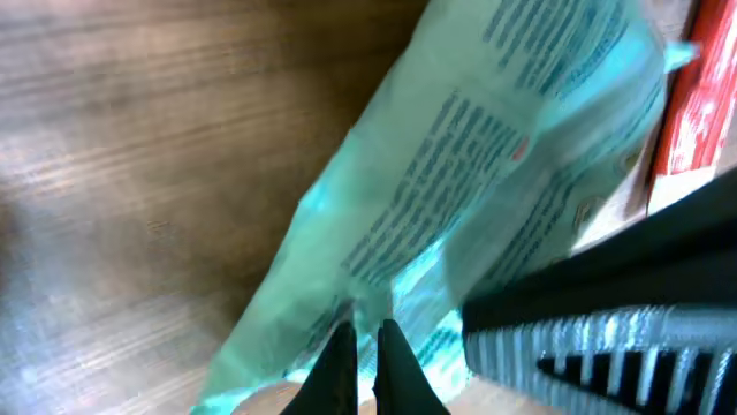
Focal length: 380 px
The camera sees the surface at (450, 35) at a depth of 7.3 cm.
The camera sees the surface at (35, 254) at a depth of 6.6 cm.
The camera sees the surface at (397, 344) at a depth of 7.9 cm.
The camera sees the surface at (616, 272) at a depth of 7.3 cm.
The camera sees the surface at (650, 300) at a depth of 6.3 cm.
